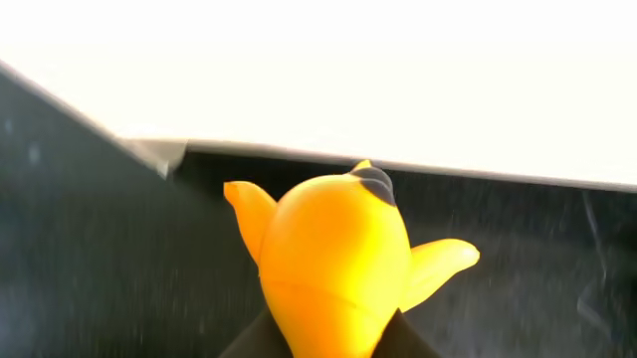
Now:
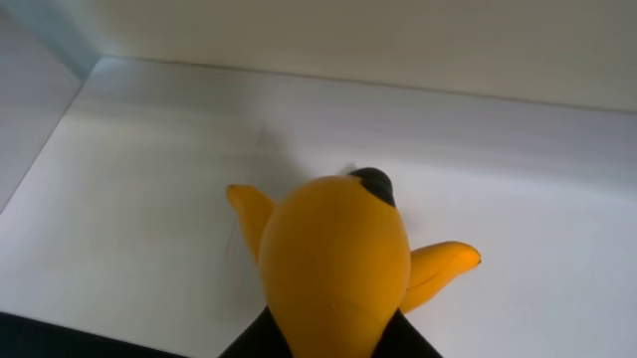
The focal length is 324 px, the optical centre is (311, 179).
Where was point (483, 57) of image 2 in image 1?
out of view
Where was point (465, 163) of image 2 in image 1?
out of view
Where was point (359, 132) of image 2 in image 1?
out of view
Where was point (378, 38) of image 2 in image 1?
out of view
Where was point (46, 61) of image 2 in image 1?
out of view
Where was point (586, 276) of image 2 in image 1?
out of view
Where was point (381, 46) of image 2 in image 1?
out of view
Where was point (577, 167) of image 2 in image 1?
out of view
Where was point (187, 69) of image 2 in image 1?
out of view
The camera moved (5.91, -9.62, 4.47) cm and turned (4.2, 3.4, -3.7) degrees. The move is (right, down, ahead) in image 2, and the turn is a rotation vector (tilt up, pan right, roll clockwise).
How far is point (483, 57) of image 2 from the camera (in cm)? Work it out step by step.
In image 1: out of view, so can't triangulate
Depth by eye ≈ 19.8 cm
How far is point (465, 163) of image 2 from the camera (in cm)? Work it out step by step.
In image 1: out of view, so can't triangulate
Depth by eye ≈ 20.3 cm
